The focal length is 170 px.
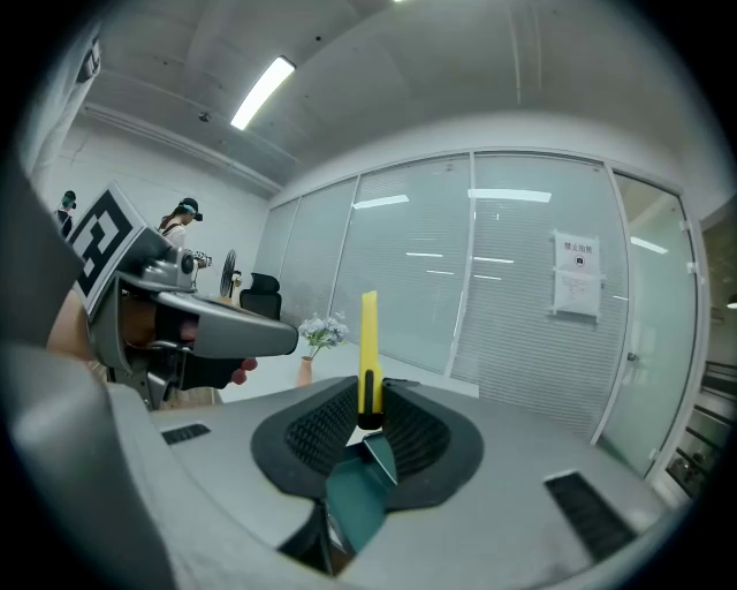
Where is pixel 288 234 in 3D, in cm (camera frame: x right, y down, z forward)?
(-115.4, -85.3, 235.6)

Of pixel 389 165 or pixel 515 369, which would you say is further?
pixel 389 165

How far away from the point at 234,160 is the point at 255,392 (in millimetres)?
3421

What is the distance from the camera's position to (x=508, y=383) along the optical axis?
0.76 meters

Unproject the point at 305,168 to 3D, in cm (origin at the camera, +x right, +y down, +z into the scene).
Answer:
(-104.3, -211.1, 250.3)

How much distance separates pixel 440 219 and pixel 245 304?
1.65m

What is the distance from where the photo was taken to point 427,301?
1.11 m

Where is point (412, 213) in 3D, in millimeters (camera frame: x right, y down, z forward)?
(360, -617, 1266)

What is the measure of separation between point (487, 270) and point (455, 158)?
967 mm

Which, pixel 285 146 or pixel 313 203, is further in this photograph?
pixel 285 146

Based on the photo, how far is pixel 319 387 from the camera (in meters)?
0.09

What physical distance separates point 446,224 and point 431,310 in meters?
0.61

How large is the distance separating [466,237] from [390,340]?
0.88 meters

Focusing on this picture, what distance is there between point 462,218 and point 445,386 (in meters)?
1.06

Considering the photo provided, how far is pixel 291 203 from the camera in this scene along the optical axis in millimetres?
2495

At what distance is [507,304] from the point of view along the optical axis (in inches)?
33.09

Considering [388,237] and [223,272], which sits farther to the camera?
[223,272]

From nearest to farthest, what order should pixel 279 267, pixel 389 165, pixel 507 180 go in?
pixel 507 180 → pixel 389 165 → pixel 279 267

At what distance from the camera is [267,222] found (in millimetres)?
2969

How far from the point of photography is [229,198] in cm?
249.3

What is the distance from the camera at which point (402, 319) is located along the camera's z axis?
1.20m

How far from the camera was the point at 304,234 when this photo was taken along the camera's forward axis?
2.09m

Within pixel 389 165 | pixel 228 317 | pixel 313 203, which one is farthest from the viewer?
pixel 313 203
